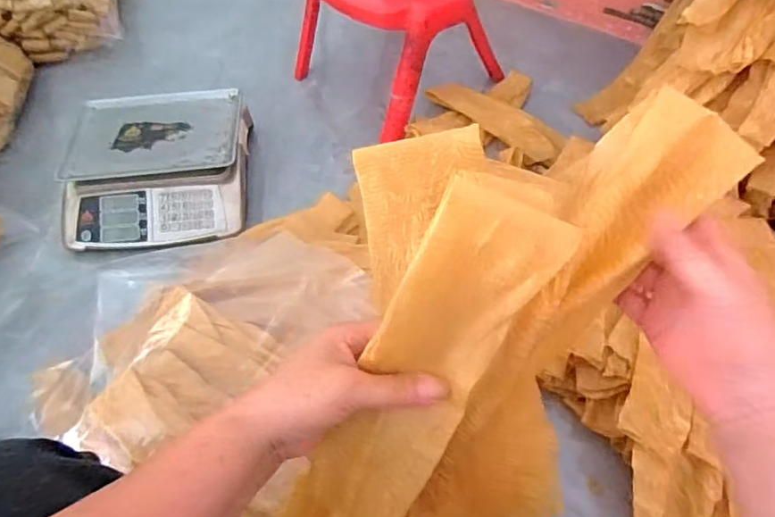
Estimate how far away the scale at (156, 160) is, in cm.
107.8
